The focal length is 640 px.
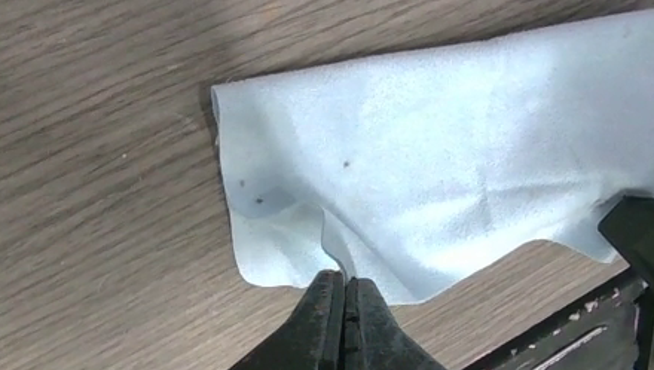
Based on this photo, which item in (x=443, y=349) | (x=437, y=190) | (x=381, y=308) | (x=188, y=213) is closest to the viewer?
(x=381, y=308)

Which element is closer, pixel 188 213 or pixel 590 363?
pixel 188 213

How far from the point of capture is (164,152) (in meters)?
0.140

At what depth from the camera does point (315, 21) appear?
5.57 inches

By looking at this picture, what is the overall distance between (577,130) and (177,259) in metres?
0.117

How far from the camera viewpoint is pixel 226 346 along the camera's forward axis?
174mm

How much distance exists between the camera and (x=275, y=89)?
0.143m

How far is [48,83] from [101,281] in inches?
1.88

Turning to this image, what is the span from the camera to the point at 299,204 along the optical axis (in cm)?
16.1

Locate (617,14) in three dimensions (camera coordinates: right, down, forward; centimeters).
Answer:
(8.1, -4.7, 17.6)

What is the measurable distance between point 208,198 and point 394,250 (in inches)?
2.24

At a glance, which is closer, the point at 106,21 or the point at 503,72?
the point at 106,21

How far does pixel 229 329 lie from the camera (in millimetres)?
172

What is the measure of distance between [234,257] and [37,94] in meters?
0.060

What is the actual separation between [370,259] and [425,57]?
0.188 ft

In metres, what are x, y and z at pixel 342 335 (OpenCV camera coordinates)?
(0.003, 0.025, 0.106)

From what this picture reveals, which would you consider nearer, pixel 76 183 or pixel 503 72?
pixel 76 183

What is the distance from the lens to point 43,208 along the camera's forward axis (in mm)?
134

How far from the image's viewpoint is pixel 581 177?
0.615 feet

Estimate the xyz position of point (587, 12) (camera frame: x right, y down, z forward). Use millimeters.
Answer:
(72, -47, 176)

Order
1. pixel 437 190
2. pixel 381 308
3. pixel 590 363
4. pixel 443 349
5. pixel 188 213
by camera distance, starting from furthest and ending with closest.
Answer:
1. pixel 590 363
2. pixel 443 349
3. pixel 437 190
4. pixel 188 213
5. pixel 381 308

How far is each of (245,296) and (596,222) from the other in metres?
0.108

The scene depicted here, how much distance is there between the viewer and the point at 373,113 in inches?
6.21
